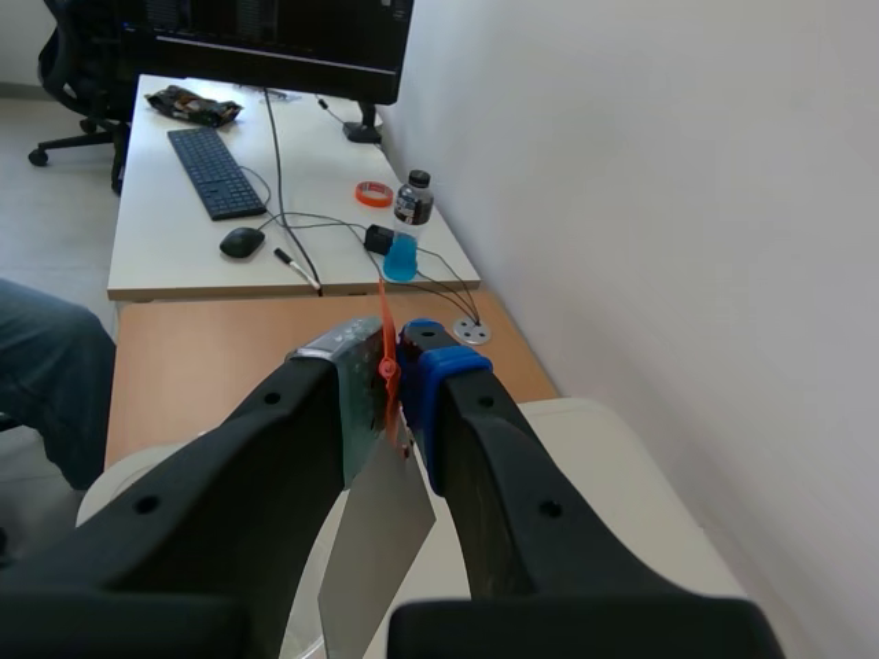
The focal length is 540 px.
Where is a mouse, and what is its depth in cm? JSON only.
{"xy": [242, 240], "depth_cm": 101.7}
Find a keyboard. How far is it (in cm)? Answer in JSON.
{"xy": [224, 188], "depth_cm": 115.9}
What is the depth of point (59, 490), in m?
1.354
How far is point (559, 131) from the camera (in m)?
0.916
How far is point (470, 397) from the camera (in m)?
0.094
